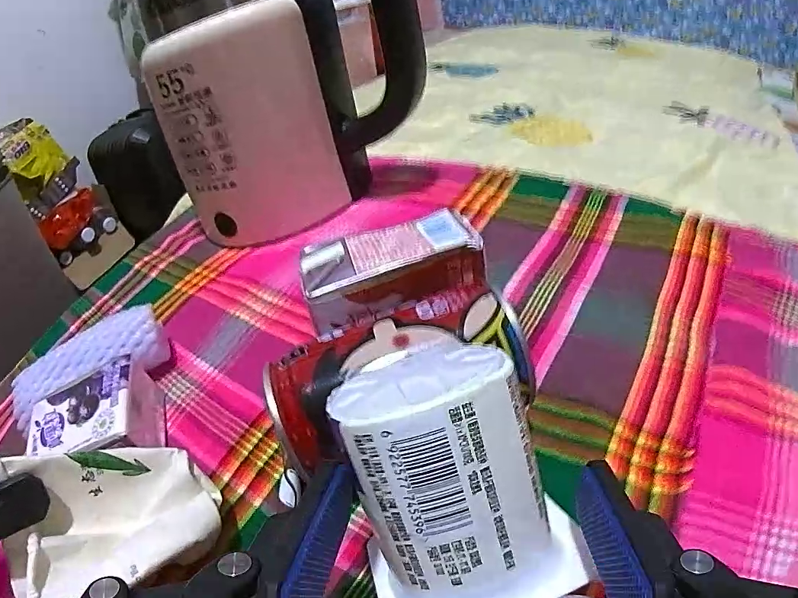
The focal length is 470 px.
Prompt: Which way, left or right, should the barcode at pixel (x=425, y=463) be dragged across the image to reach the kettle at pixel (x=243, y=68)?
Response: left

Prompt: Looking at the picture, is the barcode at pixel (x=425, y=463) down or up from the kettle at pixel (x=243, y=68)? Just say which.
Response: down

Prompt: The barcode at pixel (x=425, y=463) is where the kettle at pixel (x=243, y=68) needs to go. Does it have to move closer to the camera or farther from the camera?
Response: closer

